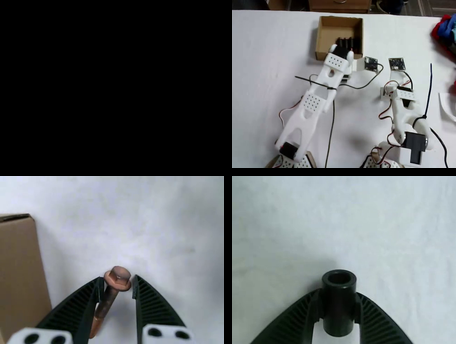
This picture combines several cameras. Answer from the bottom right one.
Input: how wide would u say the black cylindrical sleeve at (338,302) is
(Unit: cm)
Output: 1.8 cm
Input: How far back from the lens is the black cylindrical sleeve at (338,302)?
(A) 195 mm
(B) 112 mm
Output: (B) 112 mm
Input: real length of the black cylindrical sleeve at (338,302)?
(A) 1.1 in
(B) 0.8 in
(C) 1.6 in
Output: (C) 1.6 in
